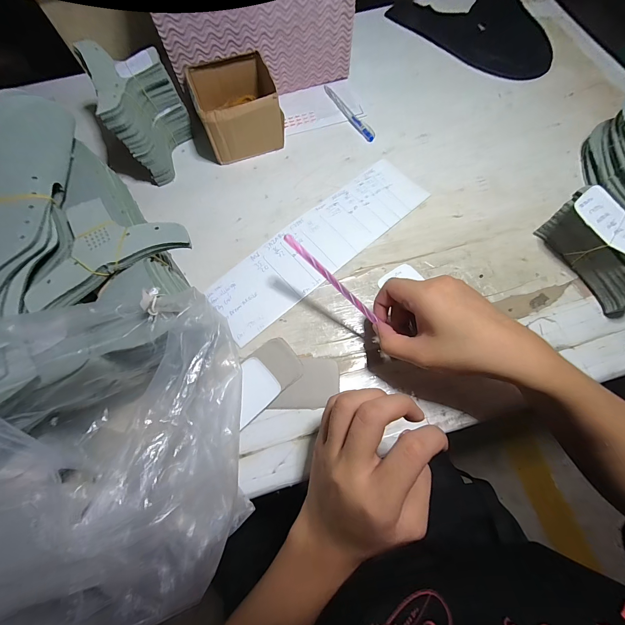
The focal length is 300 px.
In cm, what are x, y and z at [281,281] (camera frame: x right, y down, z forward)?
(-3.8, -3.8, 36.9)

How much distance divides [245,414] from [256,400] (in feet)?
0.060

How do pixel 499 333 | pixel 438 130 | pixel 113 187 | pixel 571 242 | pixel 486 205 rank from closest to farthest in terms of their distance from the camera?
pixel 499 333 → pixel 113 187 → pixel 571 242 → pixel 486 205 → pixel 438 130

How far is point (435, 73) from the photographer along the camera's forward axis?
19.31 inches

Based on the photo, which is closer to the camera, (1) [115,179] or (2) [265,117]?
(1) [115,179]

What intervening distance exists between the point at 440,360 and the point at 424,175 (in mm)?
295

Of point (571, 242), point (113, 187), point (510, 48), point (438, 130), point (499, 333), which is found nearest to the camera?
point (499, 333)

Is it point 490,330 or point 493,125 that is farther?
point 493,125

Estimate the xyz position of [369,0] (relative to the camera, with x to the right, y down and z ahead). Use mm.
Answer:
(276, -1520, 1457)

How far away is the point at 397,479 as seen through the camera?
18.5cm

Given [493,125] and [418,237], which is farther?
[493,125]

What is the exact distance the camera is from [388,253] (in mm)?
381

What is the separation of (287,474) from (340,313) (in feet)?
0.593

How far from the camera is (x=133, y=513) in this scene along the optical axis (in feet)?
0.553

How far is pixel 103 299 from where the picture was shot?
0.880 feet

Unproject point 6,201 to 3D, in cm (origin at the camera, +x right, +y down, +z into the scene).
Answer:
(-26.1, -9.5, 25.5)

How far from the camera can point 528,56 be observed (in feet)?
1.629

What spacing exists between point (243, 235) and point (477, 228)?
309 millimetres

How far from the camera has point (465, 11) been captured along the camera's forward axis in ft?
1.826

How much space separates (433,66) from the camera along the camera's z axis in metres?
0.497

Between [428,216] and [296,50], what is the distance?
12.31 inches

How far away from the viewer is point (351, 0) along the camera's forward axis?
1.316 ft

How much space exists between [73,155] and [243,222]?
185 millimetres
